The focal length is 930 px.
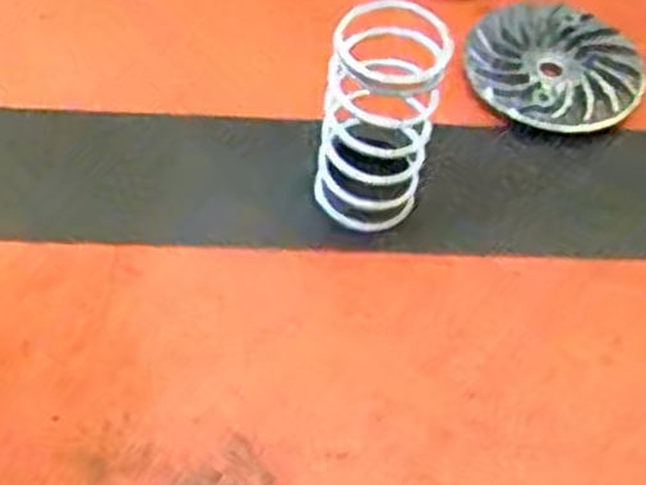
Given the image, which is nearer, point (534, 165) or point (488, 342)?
point (488, 342)

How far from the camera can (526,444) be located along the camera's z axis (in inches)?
18.67

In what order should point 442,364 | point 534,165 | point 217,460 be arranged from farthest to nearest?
point 534,165
point 442,364
point 217,460

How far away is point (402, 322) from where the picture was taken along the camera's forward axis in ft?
1.675

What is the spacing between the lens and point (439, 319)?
510 mm

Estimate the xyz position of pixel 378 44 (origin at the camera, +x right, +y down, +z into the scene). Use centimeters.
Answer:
(2.8, -10.2, 47.5)

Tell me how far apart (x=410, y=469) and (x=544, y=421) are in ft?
0.250

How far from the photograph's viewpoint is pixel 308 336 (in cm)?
49.8

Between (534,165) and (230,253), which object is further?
(534,165)

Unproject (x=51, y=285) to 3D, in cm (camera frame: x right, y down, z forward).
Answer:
(-14.7, 2.3, 49.7)

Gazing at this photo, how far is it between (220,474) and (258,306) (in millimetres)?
96

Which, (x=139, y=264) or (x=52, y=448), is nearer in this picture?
(x=52, y=448)

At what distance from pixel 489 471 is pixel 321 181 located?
0.180m

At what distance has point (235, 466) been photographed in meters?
0.450

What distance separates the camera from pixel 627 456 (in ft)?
1.569

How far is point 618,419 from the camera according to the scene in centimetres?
48.7

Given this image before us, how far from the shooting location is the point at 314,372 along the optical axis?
1.599ft

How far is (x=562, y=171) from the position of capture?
0.600 m

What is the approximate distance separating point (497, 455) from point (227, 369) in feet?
0.467

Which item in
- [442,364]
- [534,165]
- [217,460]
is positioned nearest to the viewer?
[217,460]

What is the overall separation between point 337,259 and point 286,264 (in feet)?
0.098

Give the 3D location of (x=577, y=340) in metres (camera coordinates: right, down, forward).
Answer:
(0.137, 0.052, 0.507)

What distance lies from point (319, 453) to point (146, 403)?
0.090m
